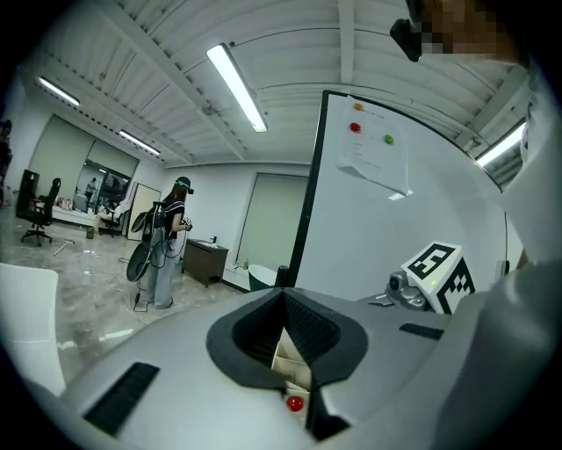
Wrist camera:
Of point (321, 113) and point (230, 261), the one in front from the camera's view is point (321, 113).
Depth-wise, of point (277, 202) and point (317, 279), the nearer is point (317, 279).
The distance between the camera and point (211, 283) comes out to 248.0 centimetres.
